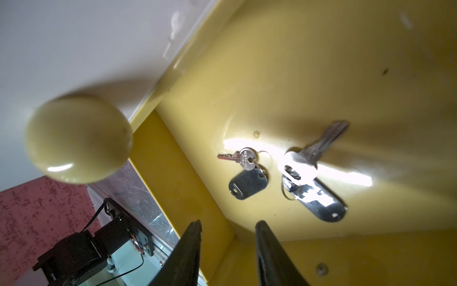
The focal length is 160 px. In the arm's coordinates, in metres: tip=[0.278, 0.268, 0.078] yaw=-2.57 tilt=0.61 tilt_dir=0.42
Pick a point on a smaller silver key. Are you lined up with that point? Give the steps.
Smaller silver key: at (245, 157)
Spot straight below the gripper: (265, 180)
Gap right in the picture ≈ -0.019 m
Gap up in the picture ≈ 0.016 m
Picture right, in the arm's axes = (cos(yaw), sin(yaw)) = (cos(-2.57), sin(-2.57)) = (-0.841, -0.541)
Picture up, in the arm's axes = (-sin(yaw), cos(yaw)) = (0.541, -0.841)
Move = gap right × picture right + gap up × picture up = -0.019 × (-0.841, -0.541) + 0.016 × (0.541, -0.841) = (0.025, -0.003) m
Target = tip + move = (0.278, 0.268) + (0.025, -0.003) = (0.303, 0.265) m
Length of the move = √(0.025² + (-0.003)²) = 0.025 m
Lined up (within 0.02 m)? 0.025 ≥ 0.02, so no
